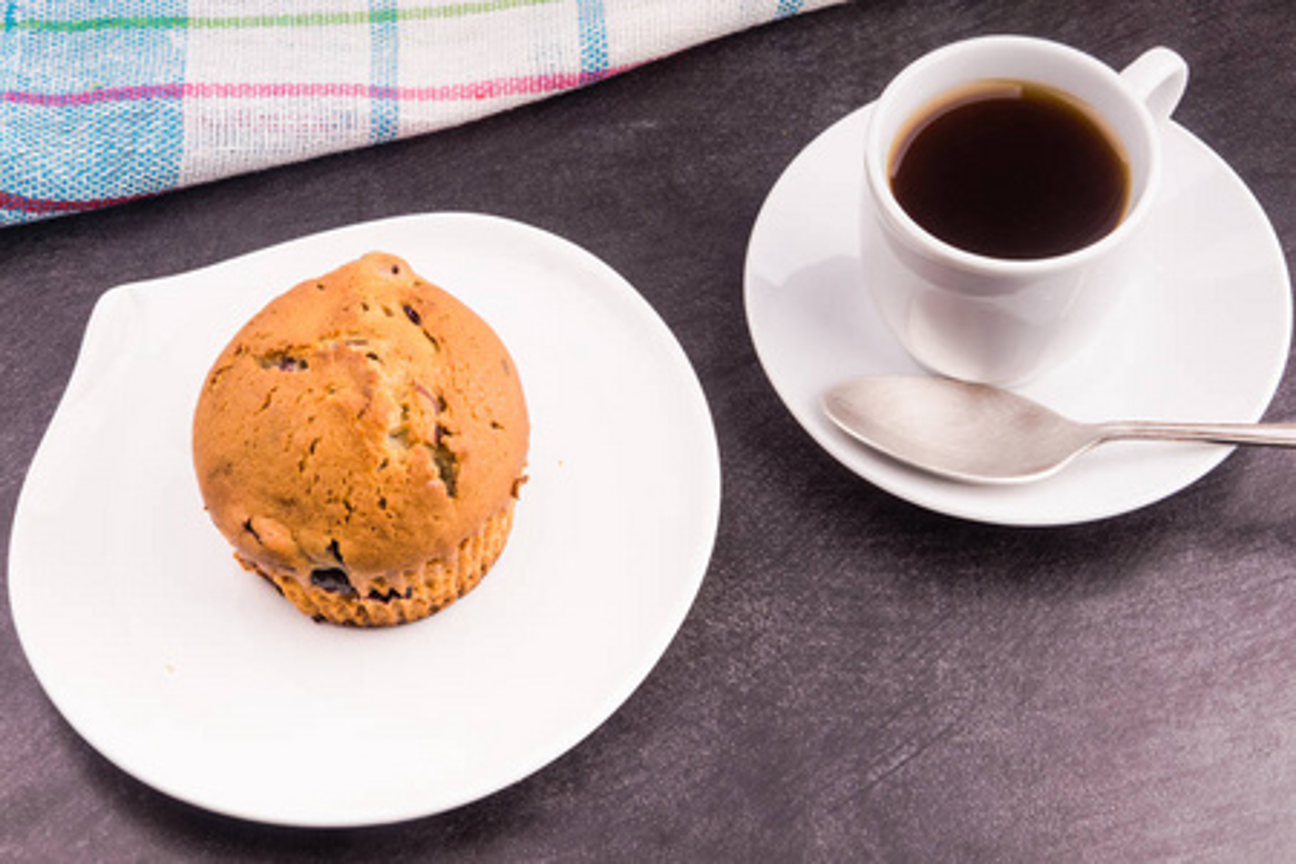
What's the minimum gripper opening that fits around the white coffee cup located at column 992, row 289? [cm] Number only.

6.4

will need to grip the muffin located at column 364, row 444, how wide is it
[cm] Number only.

6.9

Is the width of the black coffee located at column 1012, row 171 above 2 cm? Write 1 for yes and 0 for no.

1

Can you estimate how far the white coffee cup located at column 992, row 289 is from the black coffee located at column 1012, row 171? [cm] Number only.

3.6

